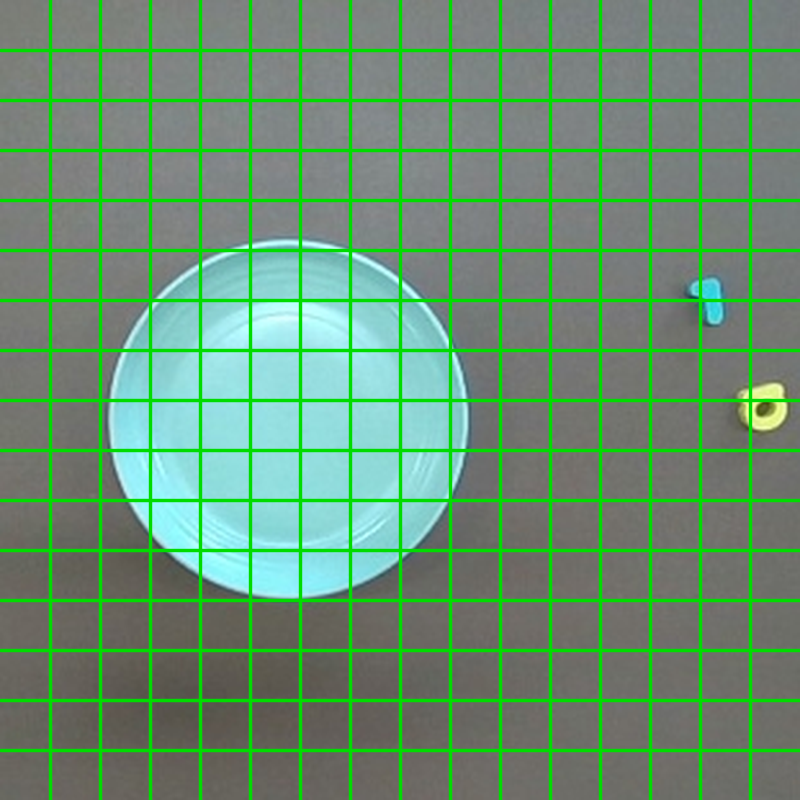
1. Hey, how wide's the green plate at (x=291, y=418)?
approx. 19.9 centimeters
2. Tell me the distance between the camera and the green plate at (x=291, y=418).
approx. 56.9 centimeters
